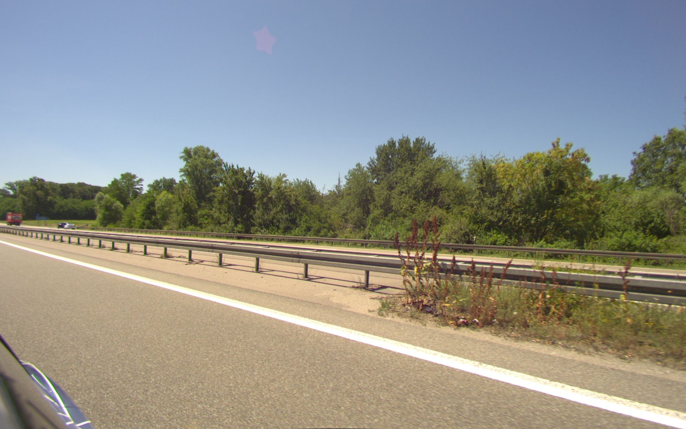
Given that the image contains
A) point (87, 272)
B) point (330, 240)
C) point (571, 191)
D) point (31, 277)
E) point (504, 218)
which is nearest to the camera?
point (31, 277)

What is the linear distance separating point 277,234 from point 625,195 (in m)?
40.7

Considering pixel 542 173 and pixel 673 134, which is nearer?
pixel 542 173

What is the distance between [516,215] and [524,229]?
1.15 meters

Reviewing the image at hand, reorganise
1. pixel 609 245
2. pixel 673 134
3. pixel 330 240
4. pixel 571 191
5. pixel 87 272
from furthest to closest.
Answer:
pixel 673 134, pixel 330 240, pixel 571 191, pixel 609 245, pixel 87 272

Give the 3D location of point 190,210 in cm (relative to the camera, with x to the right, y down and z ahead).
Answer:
(-2524, -57, 6113)

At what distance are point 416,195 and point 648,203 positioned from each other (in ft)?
92.9

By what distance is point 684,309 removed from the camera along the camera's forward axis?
4.10m

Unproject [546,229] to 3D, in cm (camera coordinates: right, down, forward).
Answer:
(1586, 121, 2705)

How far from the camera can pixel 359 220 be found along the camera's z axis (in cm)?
6286

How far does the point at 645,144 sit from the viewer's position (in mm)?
51164

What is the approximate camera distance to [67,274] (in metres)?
9.74

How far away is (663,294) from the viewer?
4489 mm

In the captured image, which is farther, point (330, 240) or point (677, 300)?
point (330, 240)

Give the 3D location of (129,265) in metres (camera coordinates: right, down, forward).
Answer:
(-6.93, 1.68, 11.87)

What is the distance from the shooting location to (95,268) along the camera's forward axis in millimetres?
11033

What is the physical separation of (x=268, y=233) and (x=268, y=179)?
672 cm

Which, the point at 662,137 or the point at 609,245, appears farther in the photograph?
the point at 662,137

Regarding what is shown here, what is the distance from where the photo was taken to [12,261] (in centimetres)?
1325

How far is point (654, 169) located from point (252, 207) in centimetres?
5709

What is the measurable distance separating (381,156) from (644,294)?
6012cm

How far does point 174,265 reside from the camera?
12.1 m

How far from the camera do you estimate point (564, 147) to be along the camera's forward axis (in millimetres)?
26436
